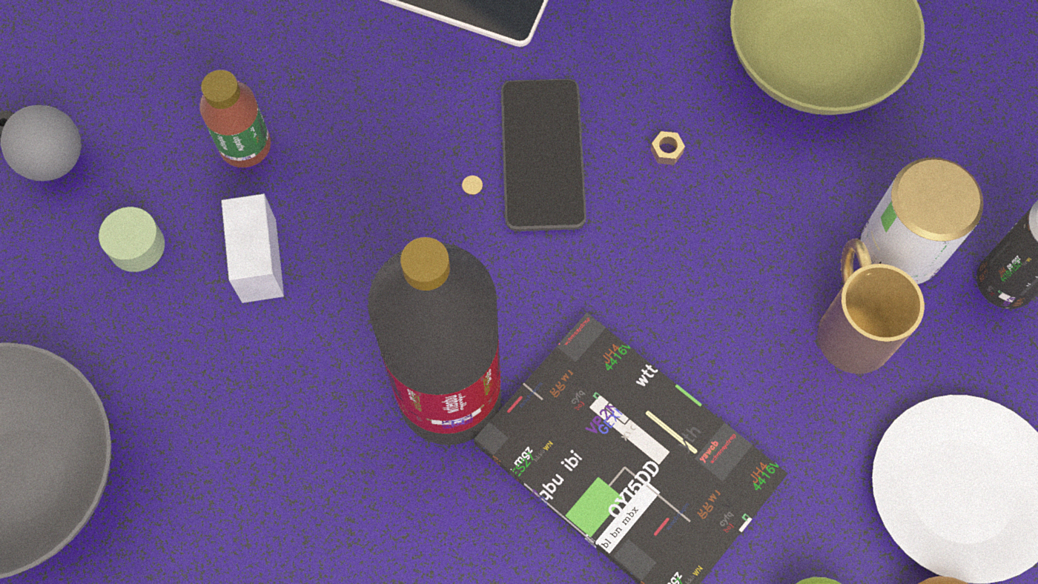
Relative to the camera, the coin at column 472, row 184 sits at a depth of 117.2 centimetres.
Judging by eye, the book at column 629, row 459 is 106.9 centimetres from the camera.
The image puts the spot at pixel column 733, row 172 at a depth of 117.9 centimetres.
The direct distance between the book at column 629, row 459 and the coin at column 472, row 184 works out to 28.8 centimetres.
Measured point to point, the bottle at column 233, row 119 and the spot at pixel column 733, row 172 are 44.4 centimetres apart.
